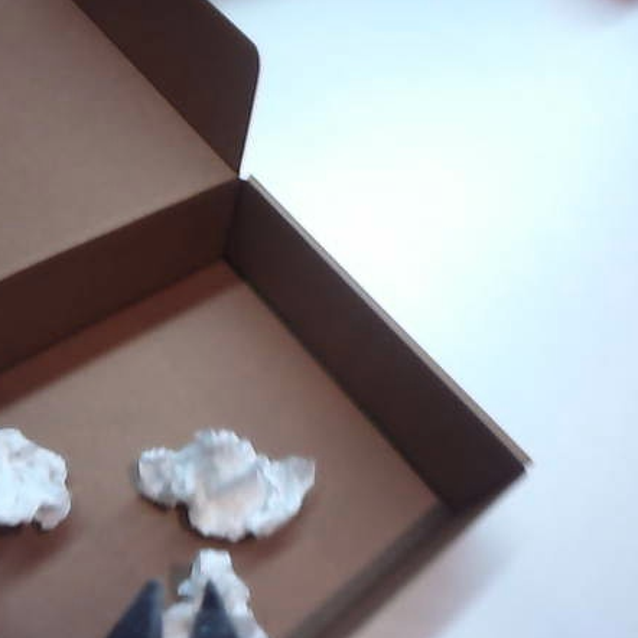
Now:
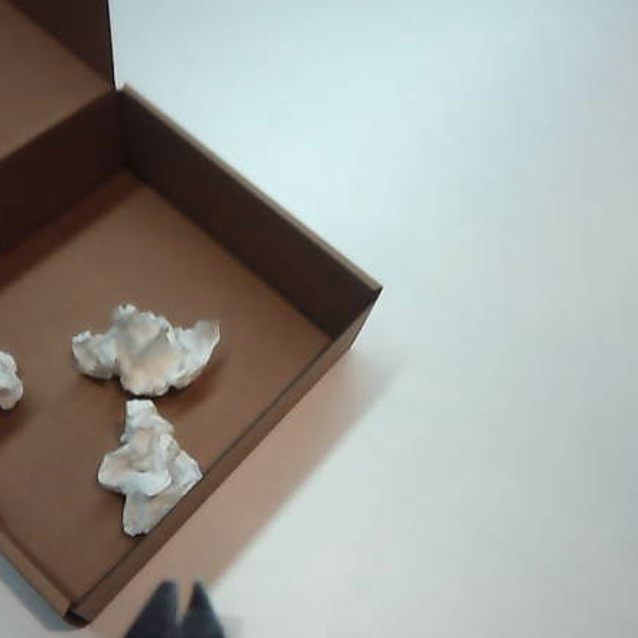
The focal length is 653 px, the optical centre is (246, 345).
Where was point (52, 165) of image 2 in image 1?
[152, 246]
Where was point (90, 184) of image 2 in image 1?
[184, 271]
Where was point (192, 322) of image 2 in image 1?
[282, 454]
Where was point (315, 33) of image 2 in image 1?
[440, 150]
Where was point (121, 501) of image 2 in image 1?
out of view
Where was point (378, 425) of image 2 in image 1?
[490, 621]
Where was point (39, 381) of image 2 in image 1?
[89, 495]
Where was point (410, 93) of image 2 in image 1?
[539, 228]
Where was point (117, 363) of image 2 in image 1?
[193, 494]
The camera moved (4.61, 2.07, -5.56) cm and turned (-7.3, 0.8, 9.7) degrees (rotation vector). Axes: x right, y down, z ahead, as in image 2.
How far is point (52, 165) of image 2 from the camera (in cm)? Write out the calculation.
Same point in image 1: (152, 246)
Lens distortion: small
Corrected for the turn = (152, 246) rotated by (7.3, -0.8, -9.7) degrees = (117, 178)
Disparity in x = 117 - 52 = 65 px
Pixels from centre = 117 - 246 = -129 px
Depth = (focal length * move right - pixels from centre * move ahead) / disparity = (653 * 4.61 - (-129) * (-5.56)) / 65 = (3010.33 - 717.24) / 65 = 2293.09 / 65 = 35.3 cm
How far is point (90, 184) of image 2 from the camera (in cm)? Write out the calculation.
Same point in image 1: (184, 271)
Lens distortion: small
Corrected for the turn = (184, 271) rotated by (7.3, -0.8, -9.7) degrees = (154, 198)
Disparity in x = 154 - 90 = 64 px
Pixels from centre = 154 - 246 = -92 px
Depth = (focal length * move right - pixels from centre * move ahead) / disparity = (653 * 4.61 - (-92) * (-5.56)) / 64 = (3010.33 - 511.52) / 64 = 2498.81 / 64 = 39.0 cm
